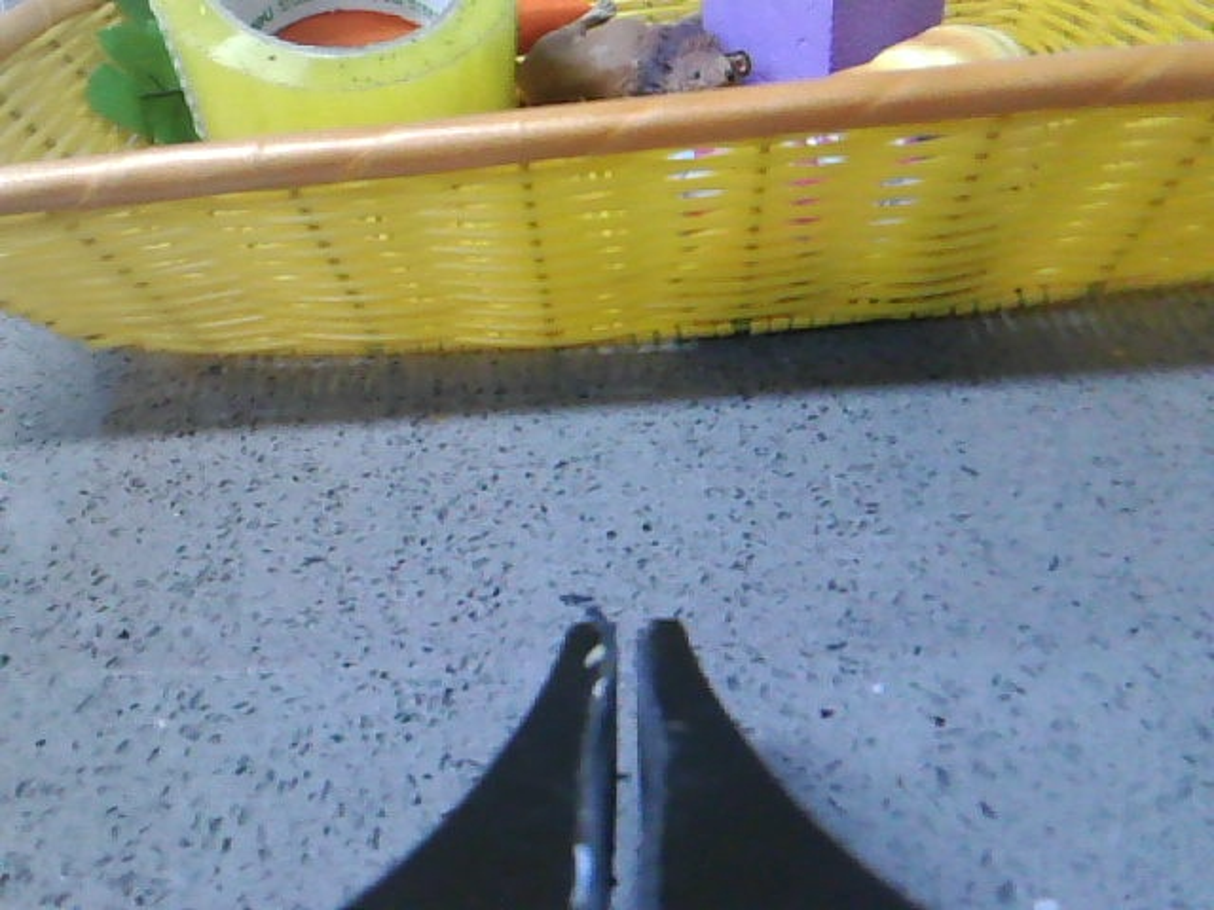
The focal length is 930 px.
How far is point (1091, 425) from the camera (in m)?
0.209
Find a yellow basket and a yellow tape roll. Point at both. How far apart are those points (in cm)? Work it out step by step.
Yellow basket: at (848, 198), depth ≈ 19.0 cm
Yellow tape roll: at (255, 84), depth ≈ 26.6 cm
Gap in the image plane ≈ 15.8 cm
Depth gap = 26.6 - 19.0 = 7.6 cm
Straight-line distance = sqrt(gap in the image plane^2 + depth gap^2) = sqrt(15.8^2 + 7.6^2) = 17.5 cm
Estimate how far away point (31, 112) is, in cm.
27.2
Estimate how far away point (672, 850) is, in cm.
6.9
